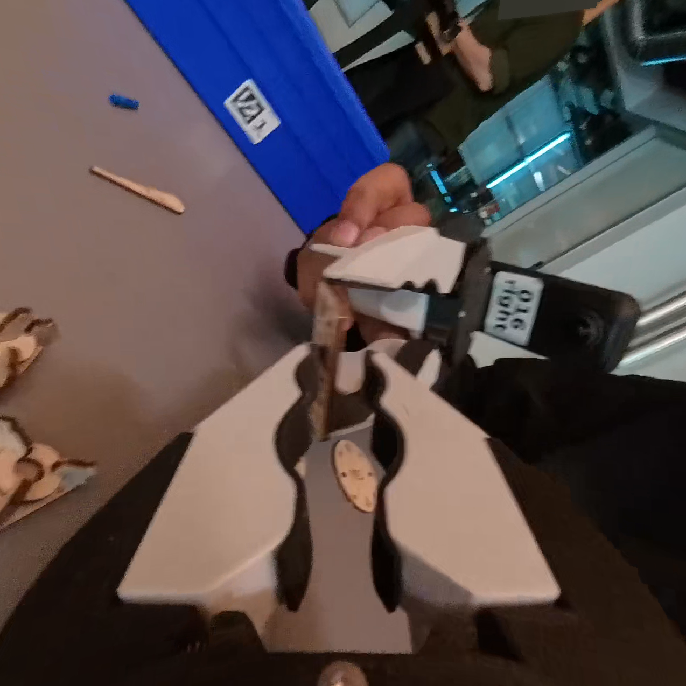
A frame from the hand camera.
[request] The spot at (12,392) is how far from the camera?
[reply] about 13.8 cm
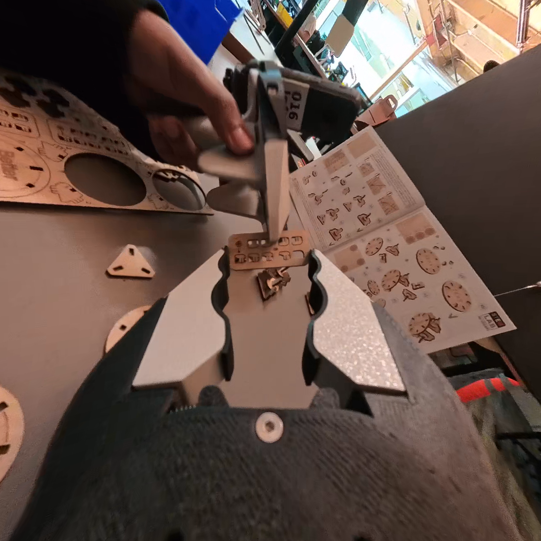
[request] The spot at (359,363) is how far from the camera?
[reply] about 6.8 cm
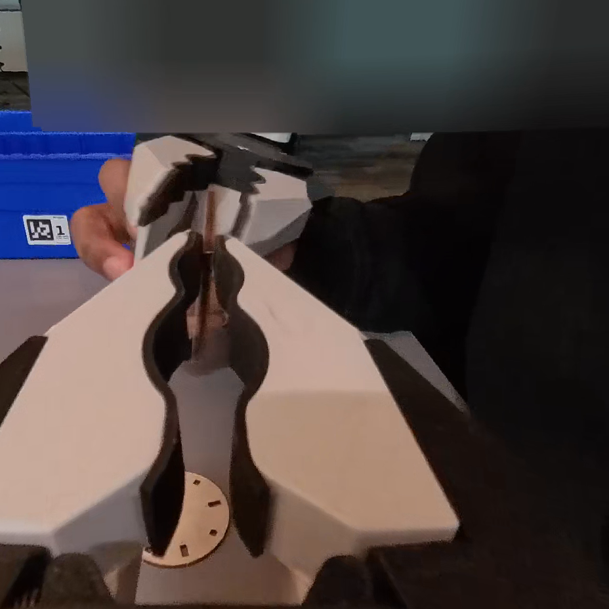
[request] The spot at (562,216) is how far from the camera?
[reply] about 26.1 cm
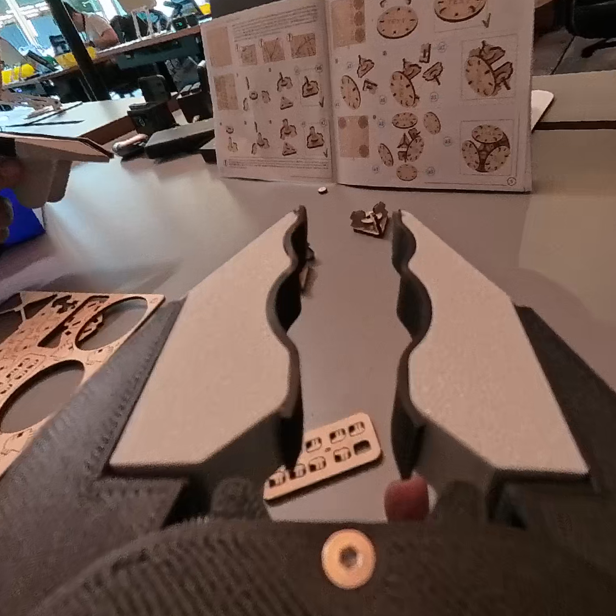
[request] The spot at (149,336) is how far from the camera?
[reply] about 9.0 cm
